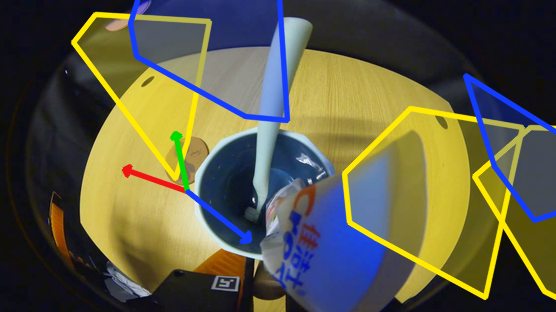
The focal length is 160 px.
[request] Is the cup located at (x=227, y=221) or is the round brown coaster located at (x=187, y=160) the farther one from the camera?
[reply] As for the cup located at (x=227, y=221) and the round brown coaster located at (x=187, y=160), the farther away is the round brown coaster.
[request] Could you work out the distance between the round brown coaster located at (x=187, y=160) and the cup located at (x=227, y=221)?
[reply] The round brown coaster located at (x=187, y=160) and the cup located at (x=227, y=221) sit about 17 cm from each other.
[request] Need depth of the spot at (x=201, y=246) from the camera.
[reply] Seen from the camera, the spot at (x=201, y=246) lies at a depth of 17 cm.
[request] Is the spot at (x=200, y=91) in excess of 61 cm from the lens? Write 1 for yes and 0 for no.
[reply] 0
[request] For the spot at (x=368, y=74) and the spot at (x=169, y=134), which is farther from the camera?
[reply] Depth comparison of the spot at (x=368, y=74) and the spot at (x=169, y=134): the farther is the spot at (x=368, y=74).
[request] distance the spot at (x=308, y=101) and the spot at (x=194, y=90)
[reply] distance from the spot at (x=308, y=101) to the spot at (x=194, y=90) is roughly 24 cm
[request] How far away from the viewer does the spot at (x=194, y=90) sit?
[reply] The spot at (x=194, y=90) sits 28 cm from the camera.
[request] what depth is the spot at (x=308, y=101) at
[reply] The spot at (x=308, y=101) is at a depth of 25 cm.
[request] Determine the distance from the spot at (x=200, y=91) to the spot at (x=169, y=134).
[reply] Going straight from the spot at (x=200, y=91) to the spot at (x=169, y=134) covers 12 cm.
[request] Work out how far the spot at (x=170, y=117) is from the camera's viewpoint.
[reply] As far as I can tell, the spot at (x=170, y=117) is 26 cm from the camera.
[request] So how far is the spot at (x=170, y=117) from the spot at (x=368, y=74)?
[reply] The distance of the spot at (x=170, y=117) from the spot at (x=368, y=74) is about 45 cm.
